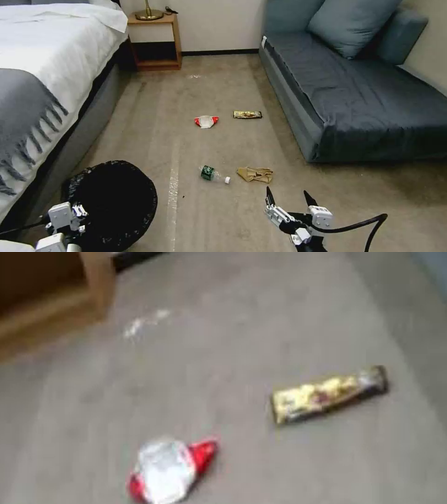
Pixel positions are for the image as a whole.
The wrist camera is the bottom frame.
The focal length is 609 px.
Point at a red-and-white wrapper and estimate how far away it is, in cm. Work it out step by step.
Position in the image: (170, 470)
Opposite edges: (130, 474), (201, 476)
Size in pixels = √((201 − 130)² + (476 − 474)²) = 71 px
Physical size ≈ 12.2 cm
Distance = focal length × physical size / size in pixels = 609 × 12.2 / 71 = 104.6 cm
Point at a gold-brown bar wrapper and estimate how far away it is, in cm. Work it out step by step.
Position in the image: (329, 392)
Opposite edges: (271, 410), (387, 380)
Size in pixels = √((387 − 271)² + (410 − 380)²) = 120 px
Physical size ≈ 20.3 cm
Distance = focal length × physical size / size in pixels = 609 × 20.3 / 120 = 103.0 cm
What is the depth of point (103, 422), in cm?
129.5
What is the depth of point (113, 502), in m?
1.068
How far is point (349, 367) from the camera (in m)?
1.132
